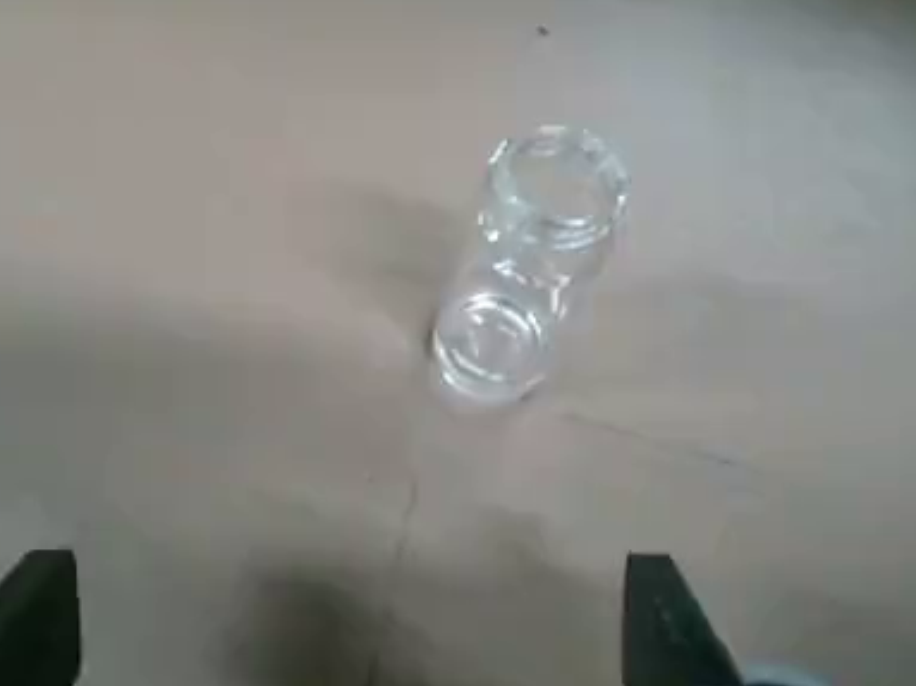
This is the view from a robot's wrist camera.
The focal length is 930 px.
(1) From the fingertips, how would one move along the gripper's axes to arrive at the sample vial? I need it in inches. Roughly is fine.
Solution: right 1 in, up 2 in, forward 2 in
